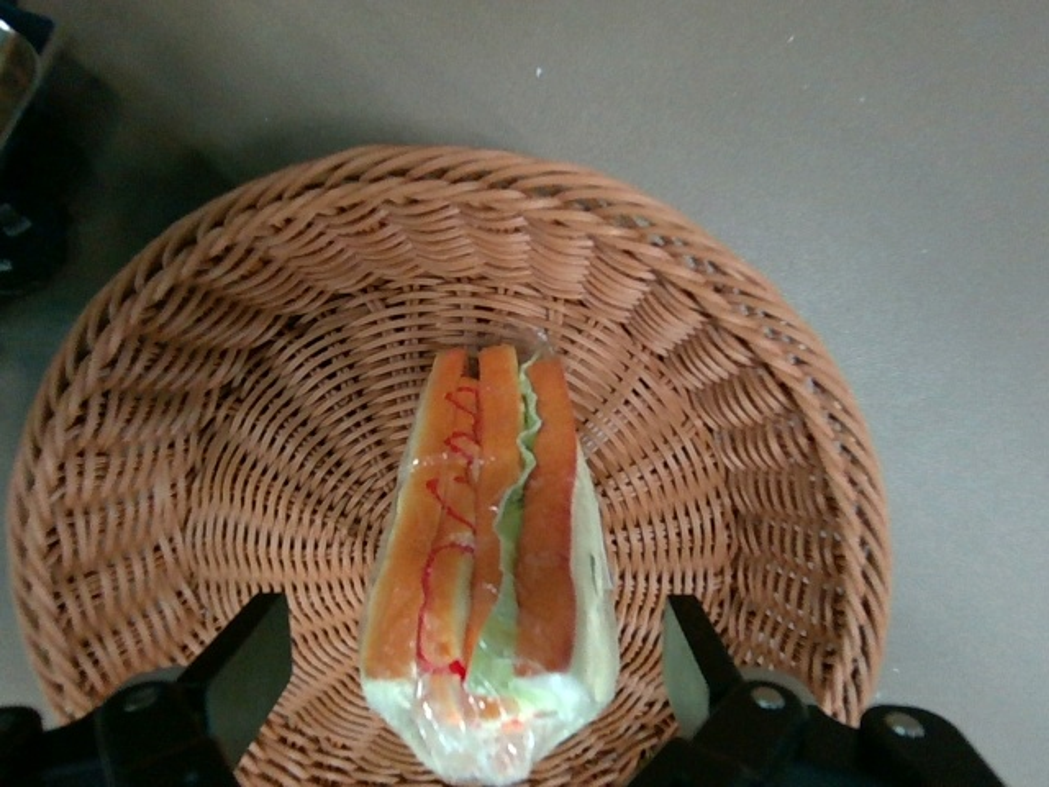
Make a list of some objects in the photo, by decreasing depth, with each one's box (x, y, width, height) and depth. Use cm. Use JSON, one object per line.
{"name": "brown wicker basket", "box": [8, 146, 880, 638], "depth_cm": 24.2}
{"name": "wrapped hot dog sandwich", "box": [361, 346, 257, 438], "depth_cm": 13.1}

